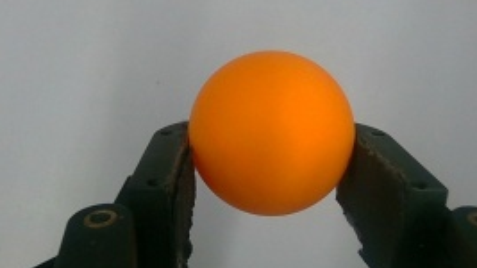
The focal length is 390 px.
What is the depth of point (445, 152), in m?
0.24
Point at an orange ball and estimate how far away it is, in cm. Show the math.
Position in the image: (272, 124)
Endpoints: (199, 97), (343, 169)
Apparent size = √((343 − 199)² + (169 − 97)²) = 161 px
True size ≈ 3.3 cm
Distance from the camera = focal length × true size / apparent size = 390 × 3.3 / 161 = 8.0 cm
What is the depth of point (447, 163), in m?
0.24
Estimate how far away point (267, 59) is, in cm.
8.3
